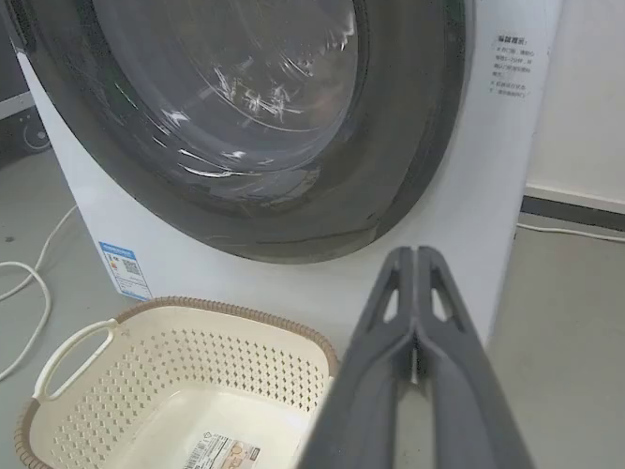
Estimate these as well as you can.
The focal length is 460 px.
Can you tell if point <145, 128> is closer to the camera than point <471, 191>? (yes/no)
No
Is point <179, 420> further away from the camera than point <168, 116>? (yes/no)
Yes
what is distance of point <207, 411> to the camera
Looks like 0.674m.
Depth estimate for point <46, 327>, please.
That's 0.849m.
